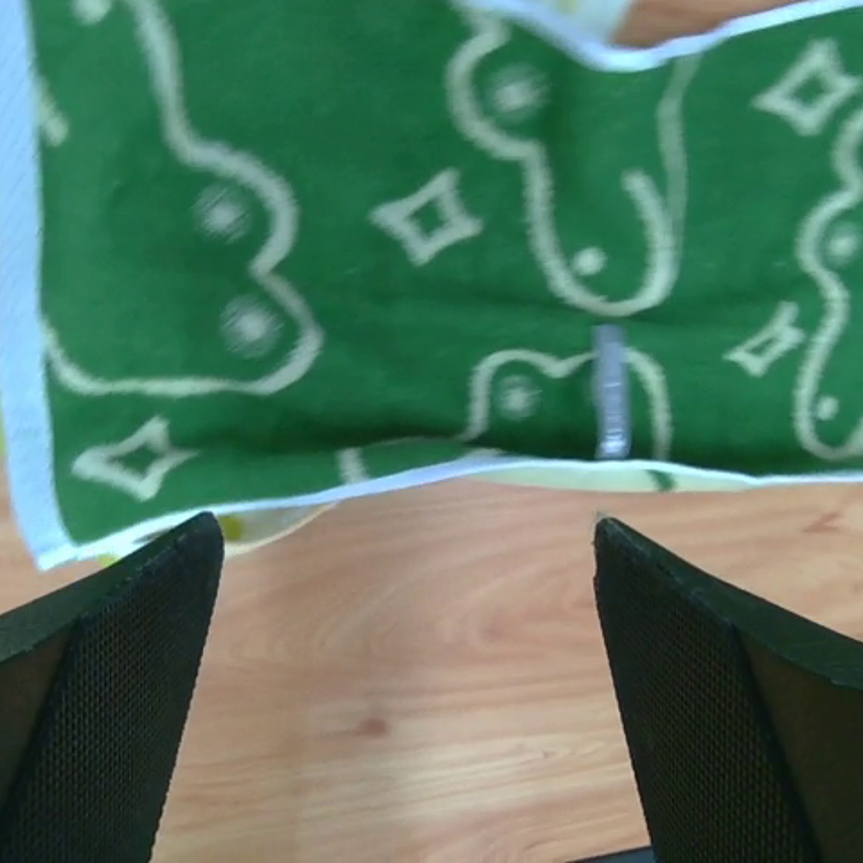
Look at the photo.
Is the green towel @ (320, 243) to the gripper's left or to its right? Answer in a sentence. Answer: The lateral correction needed for the green towel @ (320, 243) is to the left.
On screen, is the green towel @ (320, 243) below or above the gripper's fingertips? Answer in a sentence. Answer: In the photo, the green towel @ (320, 243) is above the gripper's fingertips.
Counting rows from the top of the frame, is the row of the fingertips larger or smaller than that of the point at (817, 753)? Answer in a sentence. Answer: The row number is smaller for the fingertips.
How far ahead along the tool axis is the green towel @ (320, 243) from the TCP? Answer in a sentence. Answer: Projected onto the approach axis, the distance from the fingertips to the green towel @ (320, 243) comes to 152 mm.
